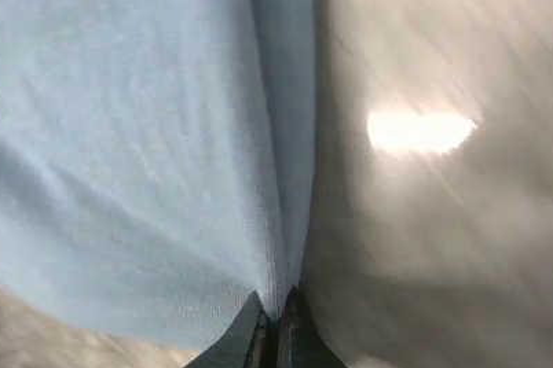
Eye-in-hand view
fingertip-to-blue cloth located at (81, 85) lateral offset (cm; positive means right):
-5.9
forward reach from the jaw tips to the blue cloth located at (81, 85) (cm):
5.5
